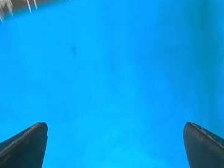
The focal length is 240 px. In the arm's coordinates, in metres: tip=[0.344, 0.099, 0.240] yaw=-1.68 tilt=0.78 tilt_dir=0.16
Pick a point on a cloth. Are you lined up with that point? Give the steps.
Cloth: at (115, 57)
Spot straight below the gripper: (154, 91)
Offset right in the picture ~ -0.062 m
Offset up in the picture ~ 0.052 m
Picture right, in the arm's axes = (cos(yaw), sin(yaw)) = (cos(-1.68), sin(-1.68)) = (-0.109, -0.994)
Picture up, in the arm's axes = (-sin(yaw), cos(yaw)) = (0.994, -0.109)
Move = offset right * picture right + offset up * picture up = -0.062 * (-0.109, -0.994) + 0.052 * (0.994, -0.109) = (0.058, 0.056) m
Target = tip + move = (0.344, 0.099) + (0.058, 0.056) = (0.402, 0.155) m
Distance to move = sqrt(0.058**2 + 0.056**2) = 0.081 m
Lined up (within 0.02 m)? 0.081 >= 0.02, so no
